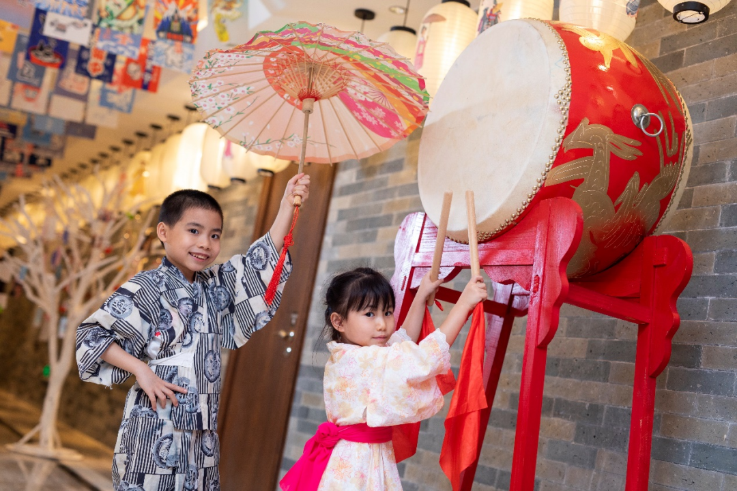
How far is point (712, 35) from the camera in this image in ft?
7.42

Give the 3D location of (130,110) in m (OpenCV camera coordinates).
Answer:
(-1.59, -0.90, 4.87)

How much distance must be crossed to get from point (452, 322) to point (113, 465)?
876 mm

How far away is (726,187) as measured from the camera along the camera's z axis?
6.82 ft

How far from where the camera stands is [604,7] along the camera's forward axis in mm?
1937

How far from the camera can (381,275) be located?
1.73 meters

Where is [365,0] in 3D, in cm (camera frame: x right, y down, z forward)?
(-2, -126, 375)

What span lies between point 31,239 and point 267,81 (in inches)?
167

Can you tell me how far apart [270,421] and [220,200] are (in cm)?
223

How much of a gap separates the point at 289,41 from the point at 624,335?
1.36 meters

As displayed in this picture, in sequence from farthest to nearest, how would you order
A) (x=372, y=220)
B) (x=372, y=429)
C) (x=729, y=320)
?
(x=372, y=220) → (x=729, y=320) → (x=372, y=429)

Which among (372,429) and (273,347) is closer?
(372,429)

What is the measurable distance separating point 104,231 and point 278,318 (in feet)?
7.03

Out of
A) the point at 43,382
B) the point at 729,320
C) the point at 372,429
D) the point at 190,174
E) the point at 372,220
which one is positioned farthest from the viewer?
the point at 43,382

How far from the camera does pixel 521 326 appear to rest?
105 inches

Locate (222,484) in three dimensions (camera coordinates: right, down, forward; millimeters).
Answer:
(-869, 1421, 4332)

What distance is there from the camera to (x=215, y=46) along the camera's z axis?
4266 millimetres

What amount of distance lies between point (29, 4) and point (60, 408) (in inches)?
233

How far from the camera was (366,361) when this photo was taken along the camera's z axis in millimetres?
1606

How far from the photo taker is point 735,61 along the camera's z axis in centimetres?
216

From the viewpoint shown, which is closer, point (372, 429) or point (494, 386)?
point (372, 429)

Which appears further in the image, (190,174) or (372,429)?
(190,174)

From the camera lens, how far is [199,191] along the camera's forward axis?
1.92 m
